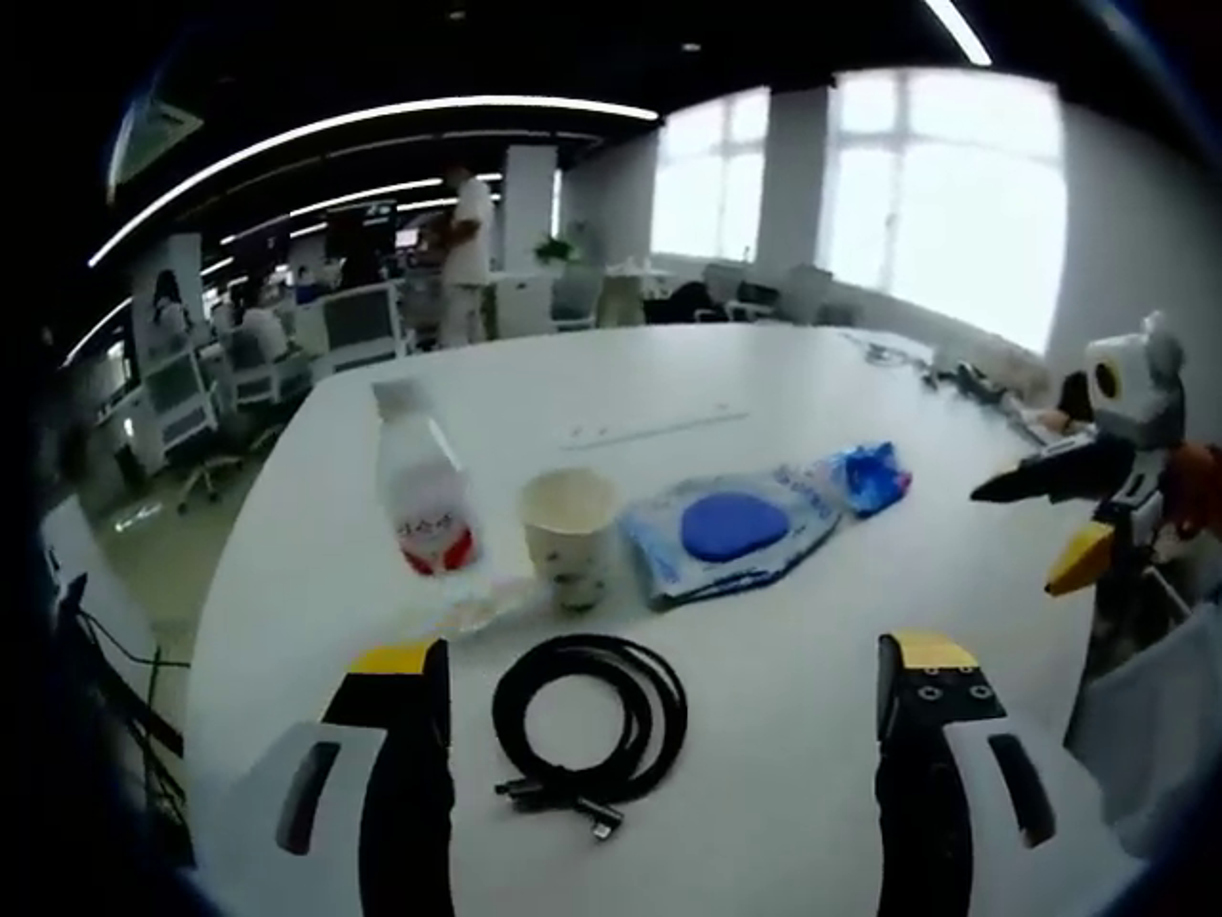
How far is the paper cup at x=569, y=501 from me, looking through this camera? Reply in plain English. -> From the viewpoint of this photo, the paper cup at x=569, y=501 is 28 cm away.
